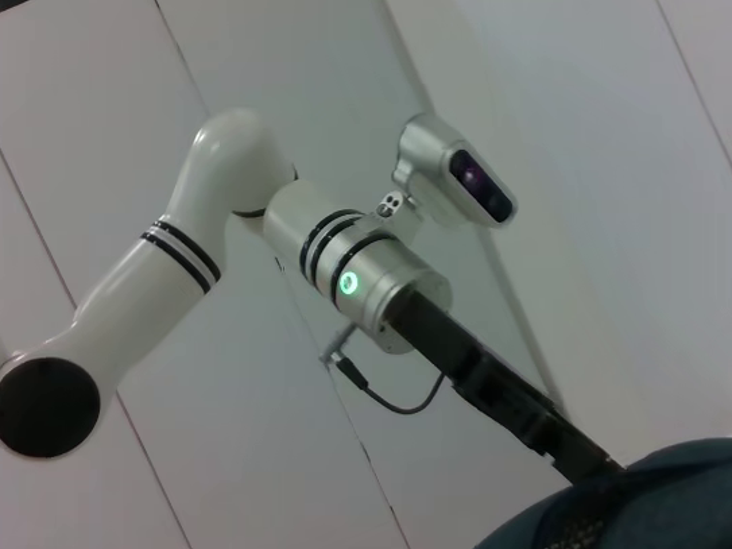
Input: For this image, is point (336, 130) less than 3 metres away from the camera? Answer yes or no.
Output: yes
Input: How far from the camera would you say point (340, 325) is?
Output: 1.40 metres
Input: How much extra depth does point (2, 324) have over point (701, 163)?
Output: 0.60 metres
